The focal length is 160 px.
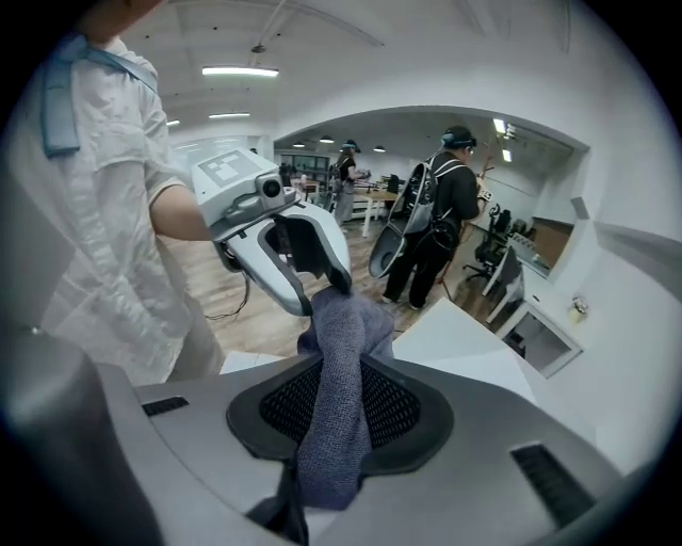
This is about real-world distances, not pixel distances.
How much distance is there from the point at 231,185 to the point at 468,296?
8.453 feet

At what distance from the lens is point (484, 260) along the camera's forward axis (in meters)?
1.96

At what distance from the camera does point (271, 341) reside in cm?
119.7

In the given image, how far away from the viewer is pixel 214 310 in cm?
132.7

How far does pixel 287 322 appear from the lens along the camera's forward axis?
1.36 m

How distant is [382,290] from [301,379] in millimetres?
1784

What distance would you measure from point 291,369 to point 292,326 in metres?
1.38

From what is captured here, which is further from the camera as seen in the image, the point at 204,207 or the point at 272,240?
the point at 272,240

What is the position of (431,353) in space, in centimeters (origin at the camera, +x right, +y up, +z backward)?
(25.6, -22.4, -40.6)

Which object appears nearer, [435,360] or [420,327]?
[435,360]

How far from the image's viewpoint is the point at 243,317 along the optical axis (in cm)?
133.8

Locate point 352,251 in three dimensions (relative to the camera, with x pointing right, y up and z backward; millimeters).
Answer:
(148, 394, -2471)

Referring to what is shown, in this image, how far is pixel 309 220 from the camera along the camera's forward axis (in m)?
0.16

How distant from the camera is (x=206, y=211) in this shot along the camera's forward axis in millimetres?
117

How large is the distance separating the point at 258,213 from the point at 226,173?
59 millimetres

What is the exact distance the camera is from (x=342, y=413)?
79mm

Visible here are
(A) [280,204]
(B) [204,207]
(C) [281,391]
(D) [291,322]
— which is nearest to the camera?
(C) [281,391]
